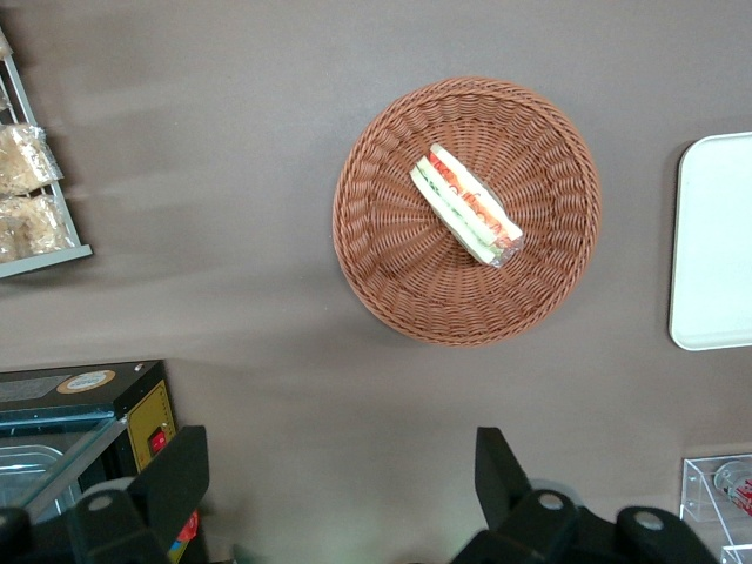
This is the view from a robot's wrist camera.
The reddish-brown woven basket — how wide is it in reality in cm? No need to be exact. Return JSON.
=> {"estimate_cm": 29}
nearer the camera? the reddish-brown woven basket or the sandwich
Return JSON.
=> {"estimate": "sandwich"}
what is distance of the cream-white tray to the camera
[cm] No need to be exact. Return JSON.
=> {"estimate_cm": 56}
